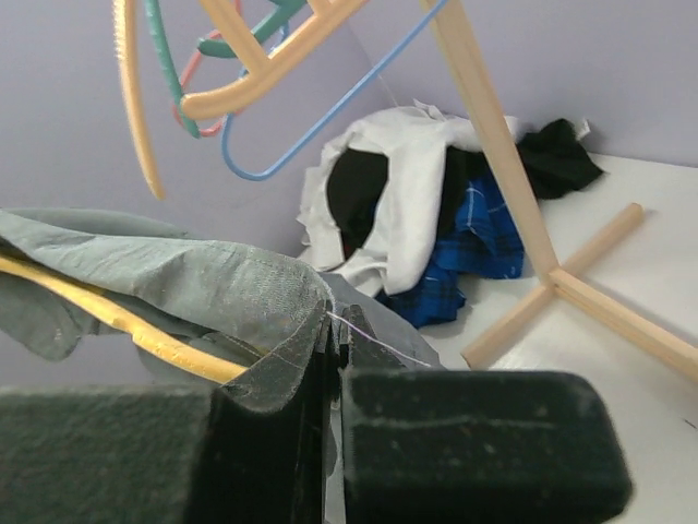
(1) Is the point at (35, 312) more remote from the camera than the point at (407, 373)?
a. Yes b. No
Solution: a
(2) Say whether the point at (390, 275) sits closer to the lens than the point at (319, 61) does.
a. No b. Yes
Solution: b
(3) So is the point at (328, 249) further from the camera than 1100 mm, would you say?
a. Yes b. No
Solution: b
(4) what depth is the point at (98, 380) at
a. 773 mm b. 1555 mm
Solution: a
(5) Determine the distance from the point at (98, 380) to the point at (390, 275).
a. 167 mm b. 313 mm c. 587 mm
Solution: c
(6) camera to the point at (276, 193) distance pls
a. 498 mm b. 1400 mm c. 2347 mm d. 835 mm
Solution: d
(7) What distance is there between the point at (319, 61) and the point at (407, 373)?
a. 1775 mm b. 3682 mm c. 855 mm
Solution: c
